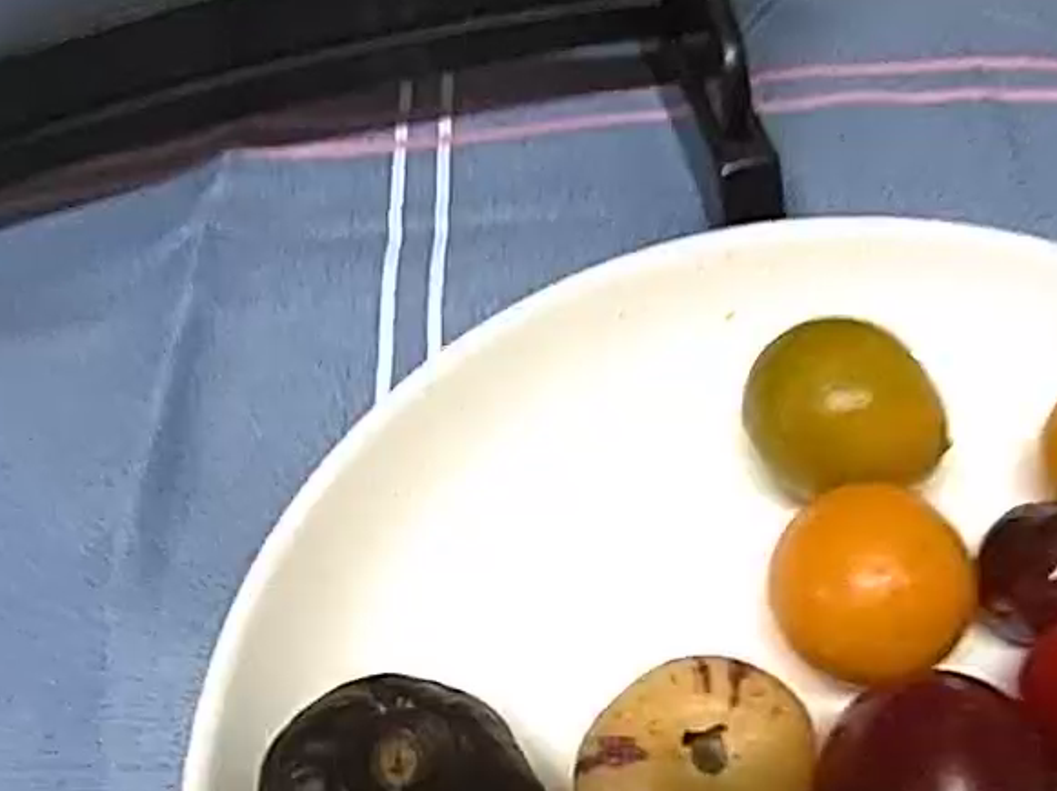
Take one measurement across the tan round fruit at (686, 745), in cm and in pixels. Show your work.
Actual size ≈ 3.6 cm
Opposite edges: (598, 718), (810, 783)
Apparent size = √((810 − 598)² + (783 − 718)²) = 222 px
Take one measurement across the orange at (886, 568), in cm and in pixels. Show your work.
Actual size ≈ 3.5 cm
Opposite edges: (801, 654), (940, 515)
Apparent size = √((940 − 801)² + (654 − 515)²) = 197 px
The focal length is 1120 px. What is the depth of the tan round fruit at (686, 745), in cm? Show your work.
Depth = focal length × actual size / apparent size = 1120 × 3.6 / 222 = 18.2 cm
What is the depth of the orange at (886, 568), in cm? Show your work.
Depth = focal length × actual size / apparent size = 1120 × 3.5 / 197 = 19.9 cm
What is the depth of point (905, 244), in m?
0.242
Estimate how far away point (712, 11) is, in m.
0.271
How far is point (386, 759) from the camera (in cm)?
18.1
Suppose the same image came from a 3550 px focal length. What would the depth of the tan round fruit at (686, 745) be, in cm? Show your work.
Depth = focal length × actual size / apparent size = 3550 × 3.6 / 222 = 57.6 cm
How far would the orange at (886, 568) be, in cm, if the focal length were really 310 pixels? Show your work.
Depth = focal length × actual size / apparent size = 310 × 3.5 / 197 = 5.5 cm
